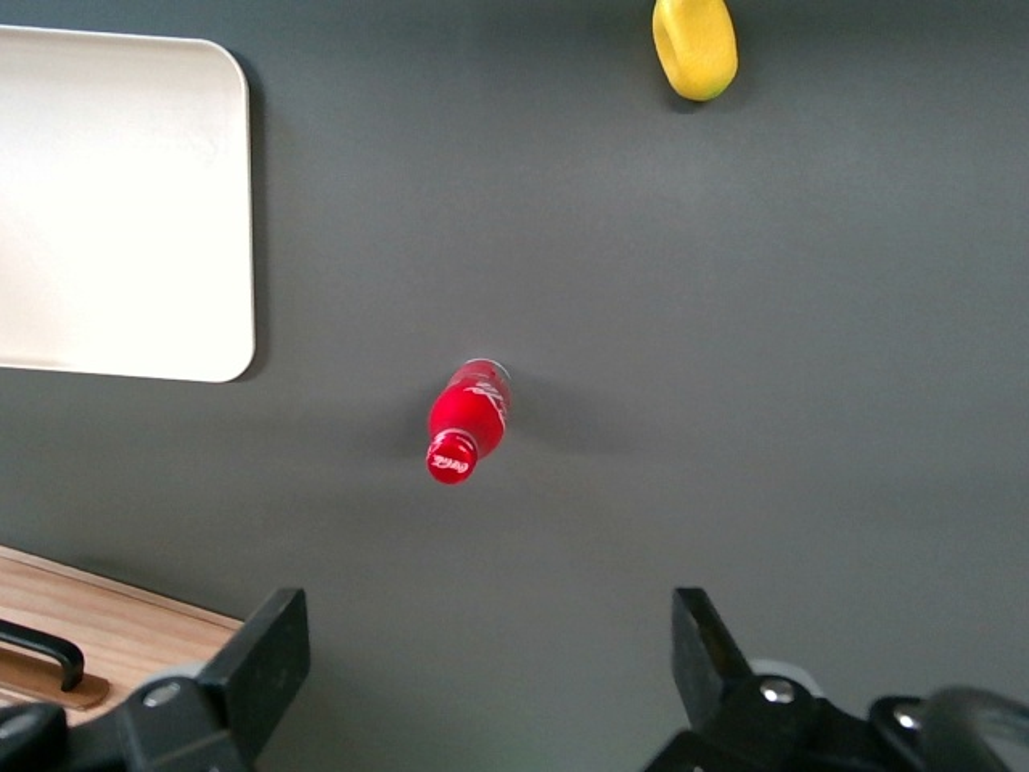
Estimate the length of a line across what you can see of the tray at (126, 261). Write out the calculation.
True size: about 26.7 cm
Opposite edges: (127, 36), (127, 373)
Size in the image = 373 - 36 = 337 px
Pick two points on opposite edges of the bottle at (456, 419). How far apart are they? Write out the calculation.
True size: about 5.0 cm
Opposite edges: (429, 414), (503, 428)
Size in the image = sqrt((503 - 429)^2 + (428 - 414)^2) = 75 px
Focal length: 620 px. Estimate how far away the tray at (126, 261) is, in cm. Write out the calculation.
Depth = focal length * true size / size in the image = 620 * 26.7 / 337 = 49.1 cm
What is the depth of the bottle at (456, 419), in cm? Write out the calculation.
Depth = focal length * true size / size in the image = 620 * 5.0 / 75 = 41.3 cm
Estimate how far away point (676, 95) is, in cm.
47.2
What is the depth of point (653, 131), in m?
0.477
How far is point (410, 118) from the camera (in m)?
0.481
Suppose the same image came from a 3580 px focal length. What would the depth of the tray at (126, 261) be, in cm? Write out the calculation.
Depth = focal length * true size / size in the image = 3580 * 26.7 / 337 = 283.6 cm
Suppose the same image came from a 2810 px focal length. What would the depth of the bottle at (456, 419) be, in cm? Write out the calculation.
Depth = focal length * true size / size in the image = 2810 * 5.0 / 75 = 187.3 cm
